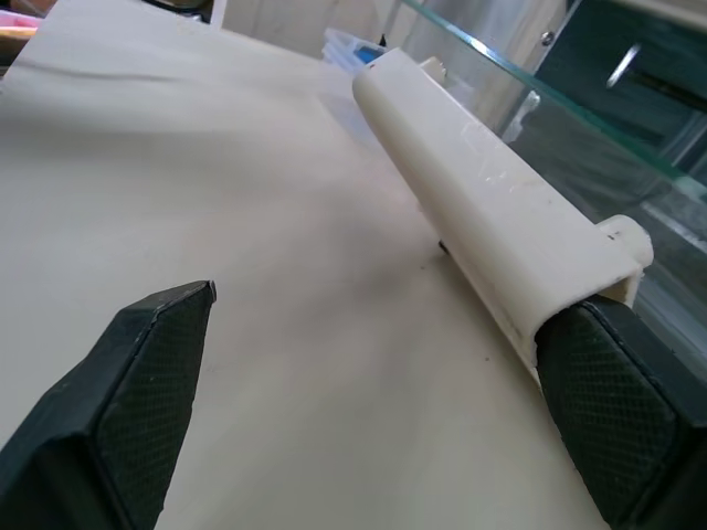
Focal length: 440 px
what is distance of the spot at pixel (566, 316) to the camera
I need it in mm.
80 millimeters
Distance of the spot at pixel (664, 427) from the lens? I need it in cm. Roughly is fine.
6 centimeters
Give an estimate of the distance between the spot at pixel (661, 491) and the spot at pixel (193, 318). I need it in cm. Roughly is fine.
8 centimeters
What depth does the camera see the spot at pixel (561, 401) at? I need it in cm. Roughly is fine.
8 centimeters
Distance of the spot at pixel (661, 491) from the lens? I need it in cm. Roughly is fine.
6 centimeters
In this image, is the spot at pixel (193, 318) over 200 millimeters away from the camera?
no
